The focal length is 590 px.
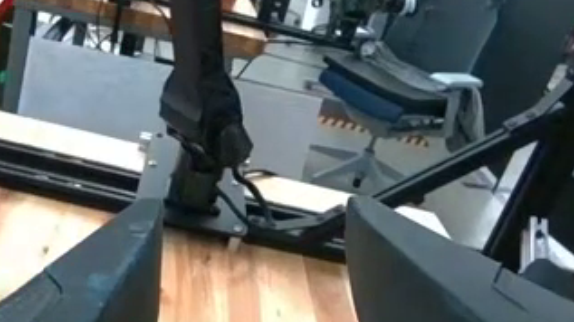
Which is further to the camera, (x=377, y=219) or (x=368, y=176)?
(x=368, y=176)

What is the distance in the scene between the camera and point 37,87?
1499mm

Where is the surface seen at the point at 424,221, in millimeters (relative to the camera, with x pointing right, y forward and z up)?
(183, 839, -81)

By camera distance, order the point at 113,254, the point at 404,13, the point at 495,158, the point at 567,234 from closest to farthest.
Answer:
the point at 113,254 → the point at 495,158 → the point at 404,13 → the point at 567,234

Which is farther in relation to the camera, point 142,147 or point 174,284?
point 142,147

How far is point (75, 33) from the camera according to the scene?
61.05 inches

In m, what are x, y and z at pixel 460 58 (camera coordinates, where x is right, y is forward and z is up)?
(0.742, 2.649, 0.448)

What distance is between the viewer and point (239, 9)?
1.828 m

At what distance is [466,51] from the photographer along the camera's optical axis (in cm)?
263.7

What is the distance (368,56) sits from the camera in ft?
9.397

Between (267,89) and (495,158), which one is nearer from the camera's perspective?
(495,158)

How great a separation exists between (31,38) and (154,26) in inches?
13.18

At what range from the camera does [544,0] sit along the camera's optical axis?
10.325 ft

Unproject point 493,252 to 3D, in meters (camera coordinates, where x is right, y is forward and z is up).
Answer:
(0.228, 0.705, -0.102)

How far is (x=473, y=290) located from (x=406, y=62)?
2.937m

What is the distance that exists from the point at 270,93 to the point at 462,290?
157.6 centimetres

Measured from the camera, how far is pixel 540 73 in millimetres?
3028

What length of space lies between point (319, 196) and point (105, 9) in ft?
3.334

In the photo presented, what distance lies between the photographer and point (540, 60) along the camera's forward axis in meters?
3.051

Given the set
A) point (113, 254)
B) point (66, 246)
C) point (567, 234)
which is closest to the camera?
point (113, 254)

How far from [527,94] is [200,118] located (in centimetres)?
277.5

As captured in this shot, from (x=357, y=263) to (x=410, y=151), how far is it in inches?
115.31

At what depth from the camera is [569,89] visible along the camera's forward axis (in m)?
0.624
